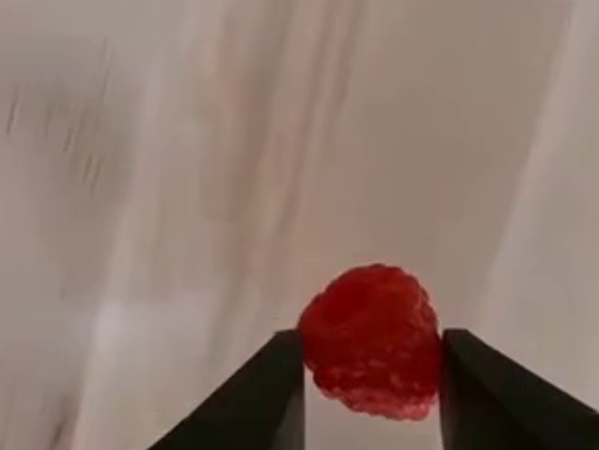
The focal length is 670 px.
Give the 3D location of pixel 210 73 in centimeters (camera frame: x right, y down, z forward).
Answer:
(-2.0, -3.5, 15.6)

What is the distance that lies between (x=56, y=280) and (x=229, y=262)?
0.136ft

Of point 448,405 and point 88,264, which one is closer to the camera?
point 448,405

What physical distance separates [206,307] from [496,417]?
10.0 cm

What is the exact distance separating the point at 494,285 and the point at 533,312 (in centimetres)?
1.3

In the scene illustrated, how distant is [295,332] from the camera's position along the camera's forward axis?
10.9cm

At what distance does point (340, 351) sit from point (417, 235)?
0.213ft

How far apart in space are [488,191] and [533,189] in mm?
11

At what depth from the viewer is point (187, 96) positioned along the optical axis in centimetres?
15.7

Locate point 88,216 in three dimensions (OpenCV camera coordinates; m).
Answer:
(-0.050, -0.002, 0.160)

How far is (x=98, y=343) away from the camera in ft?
0.541

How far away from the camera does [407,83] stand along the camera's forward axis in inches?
6.25

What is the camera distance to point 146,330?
0.165 metres

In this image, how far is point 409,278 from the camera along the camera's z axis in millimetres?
112

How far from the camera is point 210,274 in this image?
0.164m

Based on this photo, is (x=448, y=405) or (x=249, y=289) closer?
(x=448, y=405)

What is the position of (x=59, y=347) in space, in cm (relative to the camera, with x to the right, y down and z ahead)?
(-5.9, 3.0, 16.5)

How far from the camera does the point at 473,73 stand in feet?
0.522

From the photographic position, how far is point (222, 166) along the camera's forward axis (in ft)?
0.524

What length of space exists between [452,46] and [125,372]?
11.2cm
